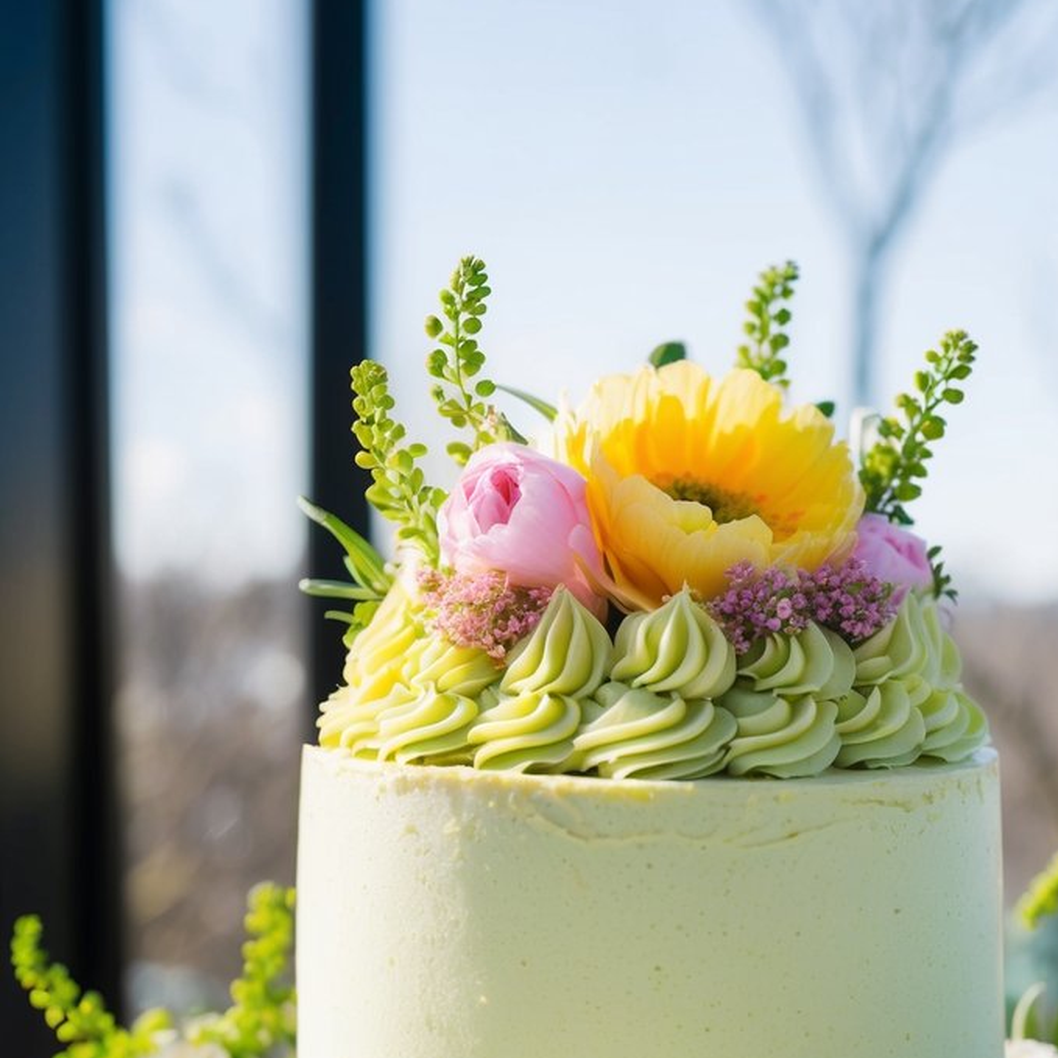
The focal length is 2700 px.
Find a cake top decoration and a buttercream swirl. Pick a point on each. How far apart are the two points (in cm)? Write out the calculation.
Cake top decoration: pixel (650, 569), depth ≈ 61.6 cm
Buttercream swirl: pixel (907, 695), depth ≈ 62.3 cm
Offset across the image ≈ 6.6 cm
Depth offset = 62.3 - 61.6 = 0.7 cm
Straight-line distance = sqrt(offset across the image^2 + depth offset^2) = sqrt(6.6^2 + 0.7^2) = 6.6 cm
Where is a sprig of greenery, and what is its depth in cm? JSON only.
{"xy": [465, 360], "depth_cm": 61.4}
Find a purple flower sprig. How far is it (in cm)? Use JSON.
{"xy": [801, 603], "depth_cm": 61.4}
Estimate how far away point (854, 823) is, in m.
0.601
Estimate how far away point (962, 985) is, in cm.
63.0
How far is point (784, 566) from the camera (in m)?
0.620
